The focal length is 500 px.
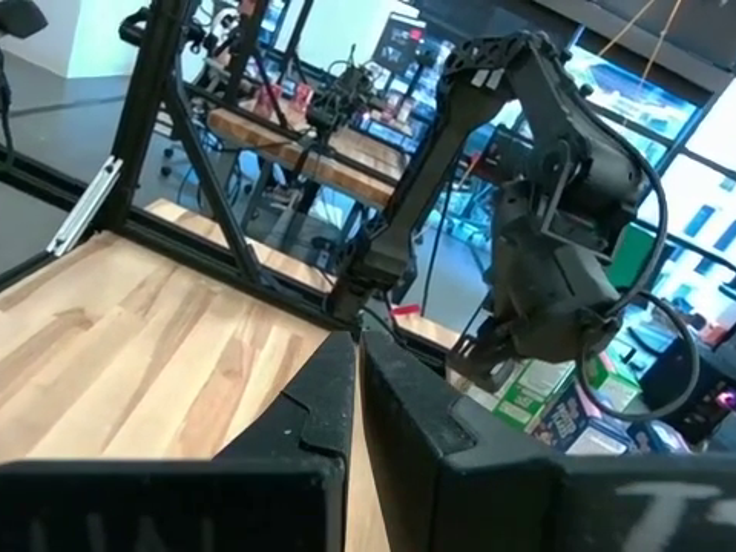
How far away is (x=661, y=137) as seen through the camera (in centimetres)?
415.5

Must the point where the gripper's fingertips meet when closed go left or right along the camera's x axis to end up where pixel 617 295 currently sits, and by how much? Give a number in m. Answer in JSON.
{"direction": "right", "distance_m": 0.172}

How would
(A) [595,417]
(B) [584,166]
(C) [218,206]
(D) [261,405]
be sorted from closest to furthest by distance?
(B) [584,166], (A) [595,417], (D) [261,405], (C) [218,206]

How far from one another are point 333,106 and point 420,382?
161.9cm

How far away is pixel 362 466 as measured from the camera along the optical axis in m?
0.523

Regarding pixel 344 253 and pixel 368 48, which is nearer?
pixel 344 253

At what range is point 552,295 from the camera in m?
0.378

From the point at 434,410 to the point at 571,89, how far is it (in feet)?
1.496

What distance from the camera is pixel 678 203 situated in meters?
4.292

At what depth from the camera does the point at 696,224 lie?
14.228 ft

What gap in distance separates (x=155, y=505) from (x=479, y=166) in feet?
13.326

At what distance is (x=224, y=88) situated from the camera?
5.698 ft

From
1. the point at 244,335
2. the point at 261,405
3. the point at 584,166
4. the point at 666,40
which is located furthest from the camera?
the point at 666,40

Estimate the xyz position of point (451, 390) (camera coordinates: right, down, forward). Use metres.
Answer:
(0.012, 0.017, 0.078)

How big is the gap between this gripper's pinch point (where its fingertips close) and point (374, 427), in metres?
0.022

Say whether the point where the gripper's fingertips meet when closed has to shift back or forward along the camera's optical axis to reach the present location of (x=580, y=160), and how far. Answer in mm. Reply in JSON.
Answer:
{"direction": "forward", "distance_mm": 271}

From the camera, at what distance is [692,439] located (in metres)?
3.116

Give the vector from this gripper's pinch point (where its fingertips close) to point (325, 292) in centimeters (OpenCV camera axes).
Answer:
(-6.7, 0.7, 67.6)

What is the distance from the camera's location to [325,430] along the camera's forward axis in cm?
6.5

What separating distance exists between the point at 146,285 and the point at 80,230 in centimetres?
11.0

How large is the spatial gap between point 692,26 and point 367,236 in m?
4.260

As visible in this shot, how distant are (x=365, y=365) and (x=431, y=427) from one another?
28mm

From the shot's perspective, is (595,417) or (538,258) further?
(595,417)

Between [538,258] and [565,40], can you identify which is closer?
[538,258]

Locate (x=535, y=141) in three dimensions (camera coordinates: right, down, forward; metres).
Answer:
(0.139, -0.113, 0.434)

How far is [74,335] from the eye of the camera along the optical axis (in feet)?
1.572

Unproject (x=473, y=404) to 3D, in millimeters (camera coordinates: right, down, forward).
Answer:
(15, 19, 76)
